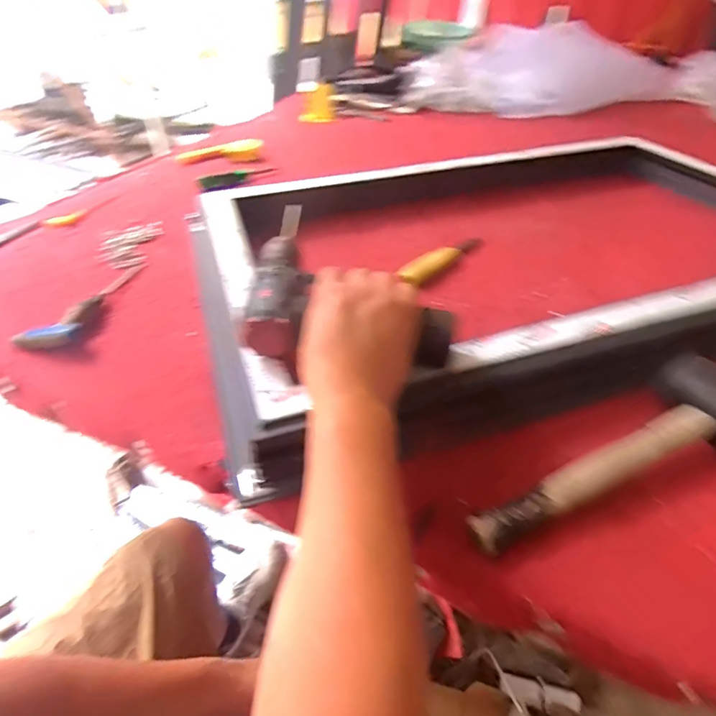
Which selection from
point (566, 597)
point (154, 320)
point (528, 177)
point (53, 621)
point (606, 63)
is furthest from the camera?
point (606, 63)

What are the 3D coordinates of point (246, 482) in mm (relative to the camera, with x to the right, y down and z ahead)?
(-102, 113, 427)

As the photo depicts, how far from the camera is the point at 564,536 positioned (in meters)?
0.38

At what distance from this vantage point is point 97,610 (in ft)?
1.68

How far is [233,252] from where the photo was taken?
2.363 feet

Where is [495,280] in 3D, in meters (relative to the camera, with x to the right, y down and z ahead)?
(0.199, -0.111, 0.674)

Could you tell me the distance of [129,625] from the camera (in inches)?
20.09

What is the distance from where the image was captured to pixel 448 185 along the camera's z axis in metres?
0.85

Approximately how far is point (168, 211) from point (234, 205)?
159 mm

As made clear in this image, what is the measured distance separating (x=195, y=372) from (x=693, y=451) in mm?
517

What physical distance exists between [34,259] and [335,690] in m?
0.77

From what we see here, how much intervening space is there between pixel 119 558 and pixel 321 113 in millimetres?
1271

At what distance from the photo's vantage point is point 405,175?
0.84 metres

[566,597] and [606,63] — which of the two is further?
[606,63]

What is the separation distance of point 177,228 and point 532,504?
0.71 metres

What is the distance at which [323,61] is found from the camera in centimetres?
183.2

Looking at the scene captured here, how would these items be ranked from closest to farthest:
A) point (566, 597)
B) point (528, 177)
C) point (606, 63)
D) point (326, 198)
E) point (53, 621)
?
point (566, 597) → point (53, 621) → point (326, 198) → point (528, 177) → point (606, 63)

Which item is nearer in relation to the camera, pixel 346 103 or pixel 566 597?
pixel 566 597

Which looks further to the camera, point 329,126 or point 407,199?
point 329,126

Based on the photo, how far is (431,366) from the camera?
430 mm

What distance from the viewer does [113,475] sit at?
137.3 centimetres

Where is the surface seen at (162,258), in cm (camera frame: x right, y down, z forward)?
(-31.1, -15.8, 74.2)

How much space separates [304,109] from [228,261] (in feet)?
2.90
